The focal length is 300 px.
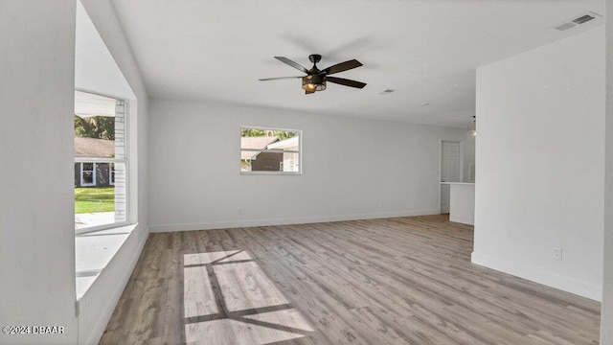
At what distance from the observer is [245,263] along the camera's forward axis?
372 cm

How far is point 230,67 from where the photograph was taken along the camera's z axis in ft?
12.4

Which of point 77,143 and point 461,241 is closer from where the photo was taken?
point 77,143

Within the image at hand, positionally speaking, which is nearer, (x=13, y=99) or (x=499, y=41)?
(x=13, y=99)

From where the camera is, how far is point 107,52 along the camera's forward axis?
2281mm

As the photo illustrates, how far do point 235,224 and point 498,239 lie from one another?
441 centimetres

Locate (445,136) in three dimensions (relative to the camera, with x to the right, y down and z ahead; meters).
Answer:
(3.84, -0.99, 8.38)

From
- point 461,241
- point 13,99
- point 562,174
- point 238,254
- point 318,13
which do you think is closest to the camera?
point 13,99

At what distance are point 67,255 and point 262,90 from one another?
380 centimetres

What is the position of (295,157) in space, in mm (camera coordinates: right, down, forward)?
(-243, -327, 6719)

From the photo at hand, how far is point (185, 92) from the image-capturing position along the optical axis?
16.4 feet

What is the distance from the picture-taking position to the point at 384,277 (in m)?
3.24

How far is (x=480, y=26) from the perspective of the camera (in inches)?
106

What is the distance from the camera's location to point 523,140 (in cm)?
327

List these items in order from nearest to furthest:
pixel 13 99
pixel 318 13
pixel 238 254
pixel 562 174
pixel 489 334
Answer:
1. pixel 13 99
2. pixel 489 334
3. pixel 318 13
4. pixel 562 174
5. pixel 238 254

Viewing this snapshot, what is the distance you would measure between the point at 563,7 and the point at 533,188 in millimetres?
1704

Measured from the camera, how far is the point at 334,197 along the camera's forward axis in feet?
23.0

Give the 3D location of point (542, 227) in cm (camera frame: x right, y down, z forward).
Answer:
(241, 56, 311)

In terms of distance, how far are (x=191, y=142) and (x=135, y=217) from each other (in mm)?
2226

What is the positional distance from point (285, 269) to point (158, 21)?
9.09ft

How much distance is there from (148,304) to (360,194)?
5454 mm

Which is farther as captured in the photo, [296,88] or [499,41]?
[296,88]

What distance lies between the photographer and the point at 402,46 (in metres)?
3.14
